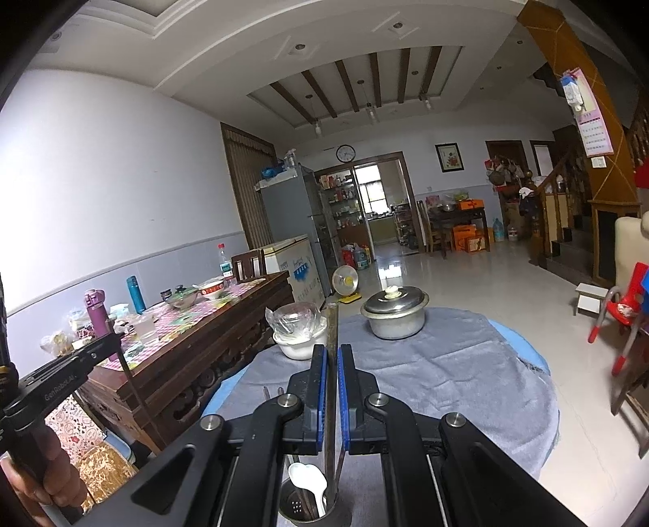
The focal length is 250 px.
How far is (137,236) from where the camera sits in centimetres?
131.3

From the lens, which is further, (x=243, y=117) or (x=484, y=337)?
(x=243, y=117)

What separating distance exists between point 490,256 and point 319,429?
4.028m

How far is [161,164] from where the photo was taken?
1.529 metres

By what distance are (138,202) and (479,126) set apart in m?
5.466

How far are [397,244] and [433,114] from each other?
2884mm

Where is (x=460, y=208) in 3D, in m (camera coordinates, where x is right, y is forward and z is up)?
(2.162, 3.565, 1.269)

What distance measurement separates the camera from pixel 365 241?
481.9 cm

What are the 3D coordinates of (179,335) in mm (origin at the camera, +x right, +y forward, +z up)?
(-422, 604, -141)

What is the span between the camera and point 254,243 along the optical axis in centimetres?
287.7

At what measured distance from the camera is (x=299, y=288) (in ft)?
7.736

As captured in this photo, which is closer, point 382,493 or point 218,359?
point 382,493

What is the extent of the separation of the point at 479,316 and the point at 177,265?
1951 millimetres

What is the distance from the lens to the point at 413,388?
0.495 m

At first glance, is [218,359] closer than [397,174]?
Yes

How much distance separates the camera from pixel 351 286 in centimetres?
293.7

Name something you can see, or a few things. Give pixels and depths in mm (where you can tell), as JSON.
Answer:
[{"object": "white spoon", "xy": [308, 480], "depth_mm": 230}, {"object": "red chair", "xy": [625, 320]}, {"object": "metal utensil holder", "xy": [297, 508]}]

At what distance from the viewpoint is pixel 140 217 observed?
134.3 centimetres
